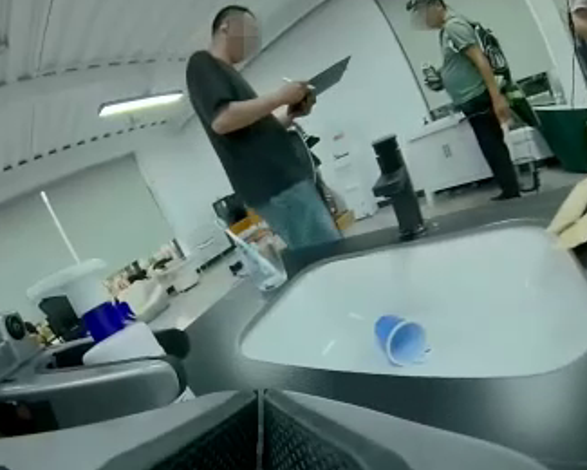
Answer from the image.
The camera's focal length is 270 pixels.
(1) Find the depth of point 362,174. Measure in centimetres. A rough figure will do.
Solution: 359
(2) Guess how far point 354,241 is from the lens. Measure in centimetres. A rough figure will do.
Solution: 62
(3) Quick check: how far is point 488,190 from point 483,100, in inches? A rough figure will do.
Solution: 45
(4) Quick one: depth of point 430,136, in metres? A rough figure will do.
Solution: 2.61
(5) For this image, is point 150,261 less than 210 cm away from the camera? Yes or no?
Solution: no
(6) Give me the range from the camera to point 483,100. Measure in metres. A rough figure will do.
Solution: 1.64
